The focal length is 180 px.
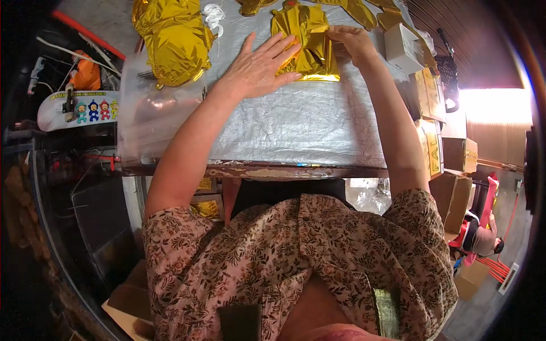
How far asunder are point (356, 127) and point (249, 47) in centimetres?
28.3

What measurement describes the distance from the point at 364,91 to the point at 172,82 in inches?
16.43

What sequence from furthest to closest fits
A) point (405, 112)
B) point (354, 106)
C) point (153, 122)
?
1. point (354, 106)
2. point (153, 122)
3. point (405, 112)

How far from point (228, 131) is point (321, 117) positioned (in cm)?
18.6

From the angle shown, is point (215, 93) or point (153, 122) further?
point (153, 122)

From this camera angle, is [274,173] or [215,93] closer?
[215,93]

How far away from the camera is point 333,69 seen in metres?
0.31

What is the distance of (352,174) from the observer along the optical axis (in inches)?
14.04

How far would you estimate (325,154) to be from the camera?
337 millimetres

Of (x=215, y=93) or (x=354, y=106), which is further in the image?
(x=354, y=106)

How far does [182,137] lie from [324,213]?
284 mm

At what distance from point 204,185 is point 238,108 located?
57.5 cm

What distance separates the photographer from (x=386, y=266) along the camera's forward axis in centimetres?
16.6

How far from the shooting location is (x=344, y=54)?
12.04 inches

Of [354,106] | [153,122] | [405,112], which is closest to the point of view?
[405,112]

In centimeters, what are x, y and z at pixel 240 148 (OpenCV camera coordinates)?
(-5.3, -3.9, 31.9)

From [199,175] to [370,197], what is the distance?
1253 millimetres

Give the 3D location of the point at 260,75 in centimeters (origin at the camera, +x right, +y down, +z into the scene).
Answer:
(-1.5, -16.5, 27.5)

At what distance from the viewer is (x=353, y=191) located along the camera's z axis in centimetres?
112.5

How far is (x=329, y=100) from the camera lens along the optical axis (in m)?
0.33

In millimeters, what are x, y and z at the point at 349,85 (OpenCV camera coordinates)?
(178, -188, 329)

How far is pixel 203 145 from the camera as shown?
25.7cm

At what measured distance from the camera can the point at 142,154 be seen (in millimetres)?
287
